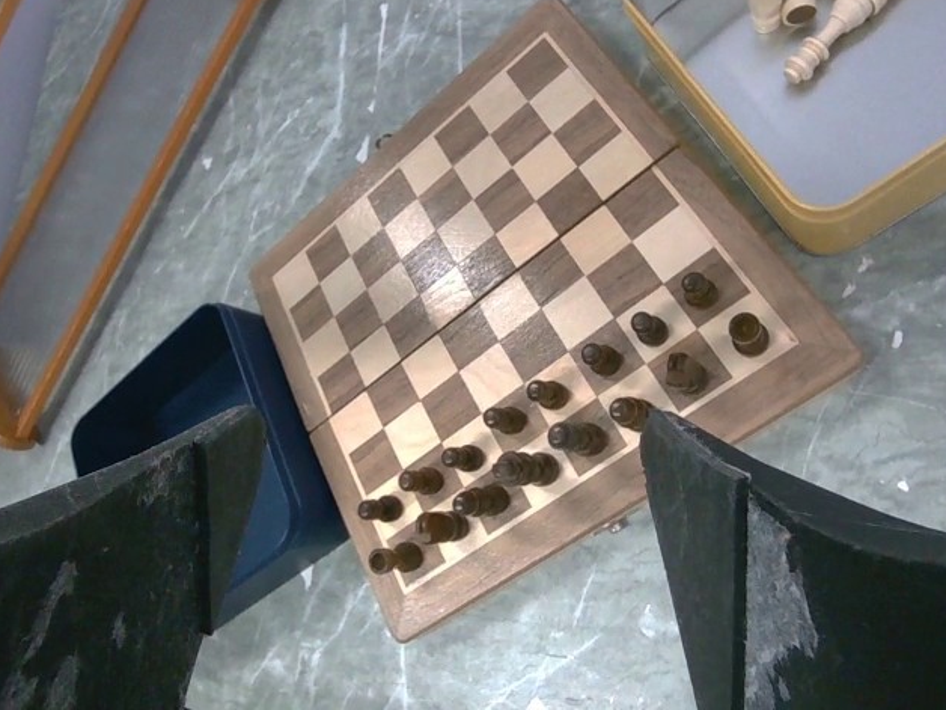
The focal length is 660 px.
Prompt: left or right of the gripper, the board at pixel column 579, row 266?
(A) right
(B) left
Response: A

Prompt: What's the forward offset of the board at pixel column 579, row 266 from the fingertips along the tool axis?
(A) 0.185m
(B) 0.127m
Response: A

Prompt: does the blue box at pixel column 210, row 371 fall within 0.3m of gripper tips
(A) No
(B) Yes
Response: A

